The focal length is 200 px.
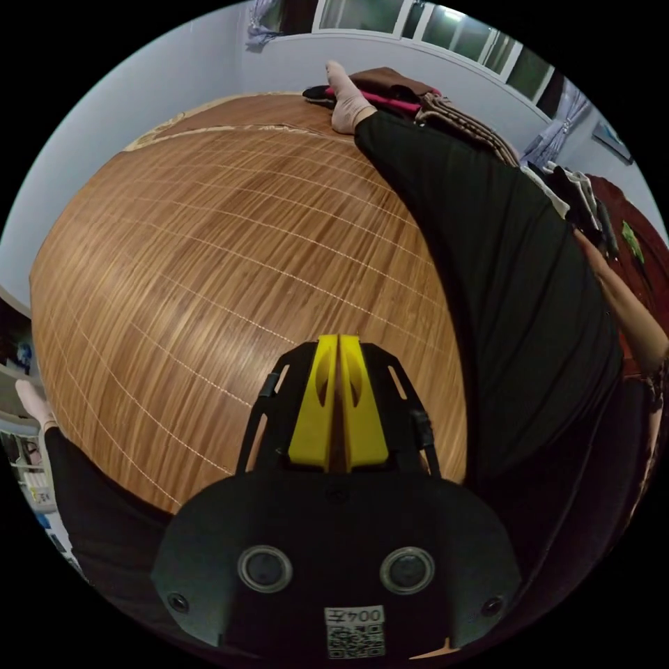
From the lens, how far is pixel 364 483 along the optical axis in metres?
0.048
